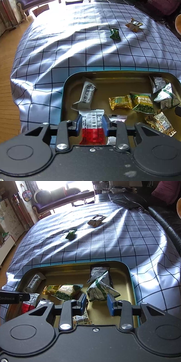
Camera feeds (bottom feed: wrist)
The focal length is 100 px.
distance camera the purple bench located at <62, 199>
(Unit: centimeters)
roughly 213.7 centimetres
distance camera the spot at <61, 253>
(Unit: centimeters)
roughly 30.8 centimetres
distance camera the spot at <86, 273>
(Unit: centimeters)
roughly 27.8 centimetres
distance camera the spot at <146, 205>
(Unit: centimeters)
roughly 103.2 centimetres
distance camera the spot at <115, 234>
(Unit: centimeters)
roughly 31.4 centimetres
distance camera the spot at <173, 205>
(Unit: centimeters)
roughly 93.2 centimetres
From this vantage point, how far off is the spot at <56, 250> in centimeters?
roughly 32.3 centimetres
